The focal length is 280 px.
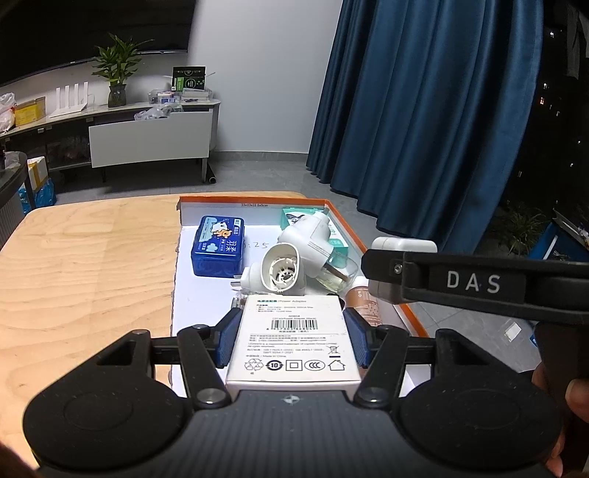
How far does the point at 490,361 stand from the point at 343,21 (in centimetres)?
187.5

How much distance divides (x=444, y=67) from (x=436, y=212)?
639 mm

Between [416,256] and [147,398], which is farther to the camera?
[416,256]

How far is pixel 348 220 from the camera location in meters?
1.364

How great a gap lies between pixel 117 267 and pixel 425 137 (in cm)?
119.5

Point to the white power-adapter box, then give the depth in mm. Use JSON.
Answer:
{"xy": [293, 338], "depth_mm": 108}

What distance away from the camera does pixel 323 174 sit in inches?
66.38

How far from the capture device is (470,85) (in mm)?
765

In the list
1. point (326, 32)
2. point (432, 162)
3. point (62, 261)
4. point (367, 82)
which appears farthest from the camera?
point (326, 32)

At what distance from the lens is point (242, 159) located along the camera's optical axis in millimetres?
1789

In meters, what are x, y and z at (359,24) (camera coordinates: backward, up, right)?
(-1.132, 1.296, 0.372)

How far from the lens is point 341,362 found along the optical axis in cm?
9.4

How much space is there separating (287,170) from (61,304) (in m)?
1.697

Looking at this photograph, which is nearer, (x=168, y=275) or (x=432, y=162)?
(x=168, y=275)

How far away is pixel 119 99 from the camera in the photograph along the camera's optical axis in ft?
3.425

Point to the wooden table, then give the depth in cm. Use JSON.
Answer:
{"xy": [85, 265], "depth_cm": 28.1}

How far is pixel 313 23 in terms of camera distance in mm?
1296

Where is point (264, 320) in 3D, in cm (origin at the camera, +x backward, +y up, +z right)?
(-12.1, -3.1, -1.3)

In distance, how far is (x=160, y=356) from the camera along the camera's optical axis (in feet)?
0.286
